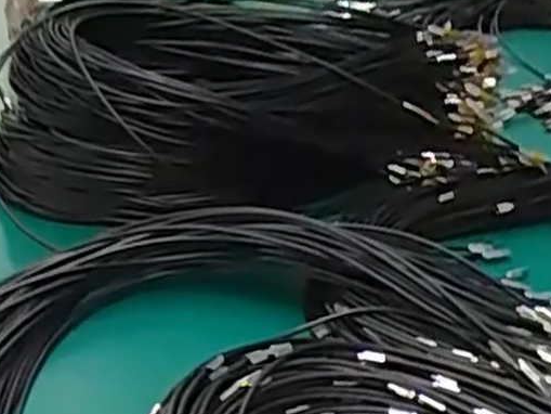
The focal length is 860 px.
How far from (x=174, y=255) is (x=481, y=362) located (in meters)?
0.236

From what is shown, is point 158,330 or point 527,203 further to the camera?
point 527,203

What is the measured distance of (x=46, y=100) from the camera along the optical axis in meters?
0.734

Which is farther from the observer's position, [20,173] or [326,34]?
[326,34]

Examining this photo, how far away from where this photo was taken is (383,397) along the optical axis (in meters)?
0.511

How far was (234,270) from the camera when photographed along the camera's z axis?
0.652 meters

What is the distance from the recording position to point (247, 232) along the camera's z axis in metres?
0.649

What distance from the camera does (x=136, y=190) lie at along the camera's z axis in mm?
725

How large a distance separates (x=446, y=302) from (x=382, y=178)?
0.278 meters

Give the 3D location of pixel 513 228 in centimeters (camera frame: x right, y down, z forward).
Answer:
(21.8, 1.9, 78.4)

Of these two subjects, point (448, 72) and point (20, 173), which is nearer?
point (20, 173)

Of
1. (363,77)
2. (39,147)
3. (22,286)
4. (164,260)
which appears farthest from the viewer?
(363,77)

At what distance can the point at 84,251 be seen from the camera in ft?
2.037

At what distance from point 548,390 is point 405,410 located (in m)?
0.098

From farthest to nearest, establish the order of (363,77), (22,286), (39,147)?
(363,77)
(39,147)
(22,286)

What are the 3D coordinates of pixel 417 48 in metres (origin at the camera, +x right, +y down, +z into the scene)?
(0.137, -0.154, 0.839)

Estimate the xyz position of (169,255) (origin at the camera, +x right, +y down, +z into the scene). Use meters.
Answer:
(-0.079, 0.036, 0.644)

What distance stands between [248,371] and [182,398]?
46 millimetres

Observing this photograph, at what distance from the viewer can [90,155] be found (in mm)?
709

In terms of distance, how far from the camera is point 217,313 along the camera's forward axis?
0.633 metres

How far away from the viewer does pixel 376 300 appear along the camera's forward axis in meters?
0.613

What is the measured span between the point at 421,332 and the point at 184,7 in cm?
41.3

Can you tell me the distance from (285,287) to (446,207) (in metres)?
0.197
